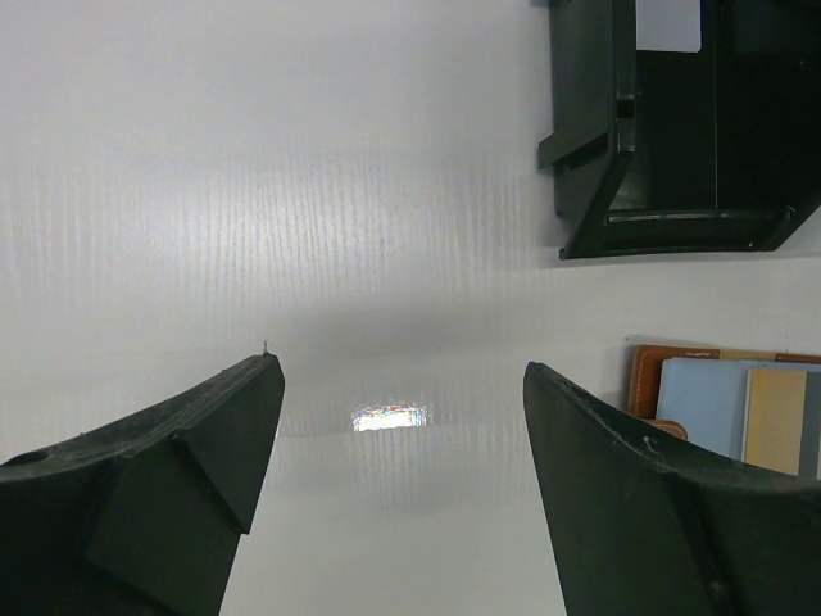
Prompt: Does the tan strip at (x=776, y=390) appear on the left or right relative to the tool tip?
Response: Right

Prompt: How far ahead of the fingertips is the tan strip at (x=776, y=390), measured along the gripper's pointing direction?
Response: 6.9cm

